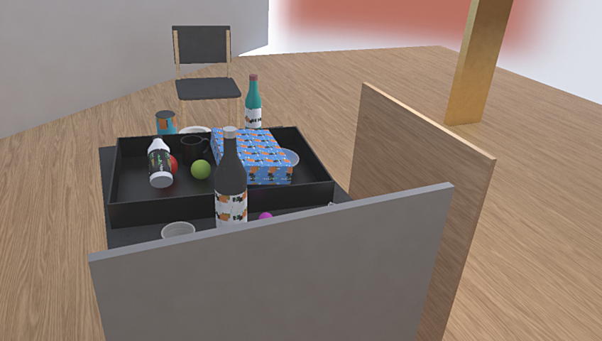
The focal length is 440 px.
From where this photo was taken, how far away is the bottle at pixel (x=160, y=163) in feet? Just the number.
4.1
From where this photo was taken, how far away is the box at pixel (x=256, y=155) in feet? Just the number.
4.1
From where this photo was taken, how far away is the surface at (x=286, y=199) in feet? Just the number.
4.1
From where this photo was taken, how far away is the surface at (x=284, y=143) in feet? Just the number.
5.3
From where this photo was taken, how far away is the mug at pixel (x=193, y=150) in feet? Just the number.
4.6
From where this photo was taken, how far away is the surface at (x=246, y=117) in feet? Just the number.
5.3
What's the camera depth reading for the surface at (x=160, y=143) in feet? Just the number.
4.2
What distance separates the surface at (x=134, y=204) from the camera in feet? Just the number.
3.6
